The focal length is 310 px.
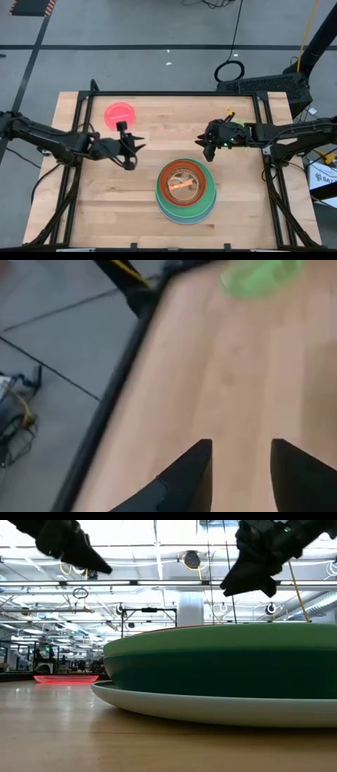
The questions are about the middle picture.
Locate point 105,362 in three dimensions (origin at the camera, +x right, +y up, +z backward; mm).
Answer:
(-455, 176, -2440)

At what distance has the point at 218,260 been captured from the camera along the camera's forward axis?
2.001 ft

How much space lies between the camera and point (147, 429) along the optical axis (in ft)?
1.426

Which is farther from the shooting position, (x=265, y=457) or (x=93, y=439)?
(x=93, y=439)

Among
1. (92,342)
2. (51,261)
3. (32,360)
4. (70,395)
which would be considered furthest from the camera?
(51,261)

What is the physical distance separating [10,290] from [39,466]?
4.172 metres

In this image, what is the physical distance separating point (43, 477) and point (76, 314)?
1859mm

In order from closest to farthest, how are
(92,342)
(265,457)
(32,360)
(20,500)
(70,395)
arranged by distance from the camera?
1. (265,457)
2. (20,500)
3. (70,395)
4. (92,342)
5. (32,360)

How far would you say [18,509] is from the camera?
1.963m

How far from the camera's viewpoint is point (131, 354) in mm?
567

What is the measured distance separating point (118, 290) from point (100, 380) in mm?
1159

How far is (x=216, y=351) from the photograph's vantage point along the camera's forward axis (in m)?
0.452

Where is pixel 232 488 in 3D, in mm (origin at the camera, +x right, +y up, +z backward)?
(65, -105, -307)

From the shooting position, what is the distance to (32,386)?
9.373 feet

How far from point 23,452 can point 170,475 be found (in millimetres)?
2495

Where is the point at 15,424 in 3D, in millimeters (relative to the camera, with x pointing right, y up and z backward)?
(-1162, -302, -2582)

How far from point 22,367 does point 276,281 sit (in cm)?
311.8

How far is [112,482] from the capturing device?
41.3 centimetres

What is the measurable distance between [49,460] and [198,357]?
187.5 centimetres

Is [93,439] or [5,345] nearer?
[93,439]

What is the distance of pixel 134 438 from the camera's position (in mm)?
440

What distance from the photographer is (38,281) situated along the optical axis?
190.54 inches

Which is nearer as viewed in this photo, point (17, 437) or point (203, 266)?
point (203, 266)
